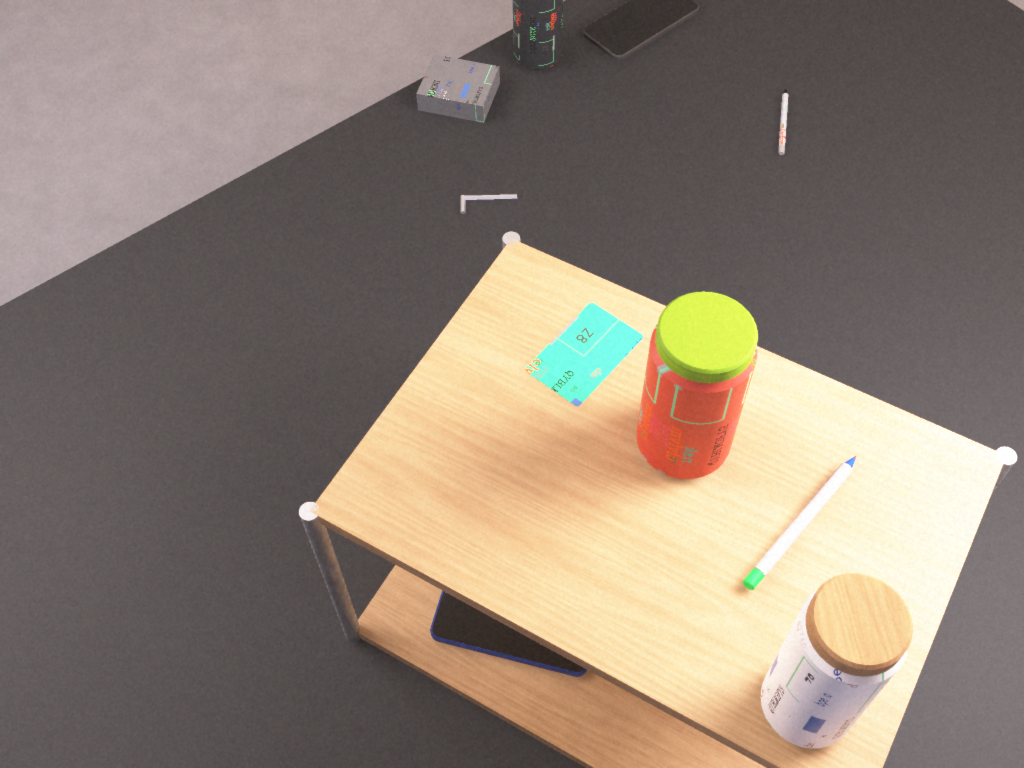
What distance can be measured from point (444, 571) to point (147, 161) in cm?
178.0

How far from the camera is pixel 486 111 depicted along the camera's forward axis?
139.4 cm

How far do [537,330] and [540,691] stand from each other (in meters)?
0.32

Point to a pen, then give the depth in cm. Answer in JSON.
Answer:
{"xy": [783, 123], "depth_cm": 137.8}

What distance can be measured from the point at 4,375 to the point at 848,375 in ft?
2.88

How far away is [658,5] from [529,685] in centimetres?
91.2

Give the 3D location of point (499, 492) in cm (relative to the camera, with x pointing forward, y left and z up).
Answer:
(84.4, 0.9, -7.9)

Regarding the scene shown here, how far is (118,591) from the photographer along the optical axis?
1075mm

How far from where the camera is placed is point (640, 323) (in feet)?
3.03

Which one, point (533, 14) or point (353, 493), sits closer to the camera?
point (353, 493)

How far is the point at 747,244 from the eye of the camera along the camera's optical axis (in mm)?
1288

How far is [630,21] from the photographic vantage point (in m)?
1.48

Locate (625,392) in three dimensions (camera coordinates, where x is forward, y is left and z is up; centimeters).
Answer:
(88.9, -8.7, -0.7)

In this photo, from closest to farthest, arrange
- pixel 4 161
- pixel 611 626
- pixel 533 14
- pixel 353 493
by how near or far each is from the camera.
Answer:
pixel 611 626, pixel 353 493, pixel 533 14, pixel 4 161

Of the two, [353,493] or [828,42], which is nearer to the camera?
[353,493]

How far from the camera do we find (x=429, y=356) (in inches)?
35.82

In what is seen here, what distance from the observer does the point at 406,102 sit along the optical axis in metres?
1.42

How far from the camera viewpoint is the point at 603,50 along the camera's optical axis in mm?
1456
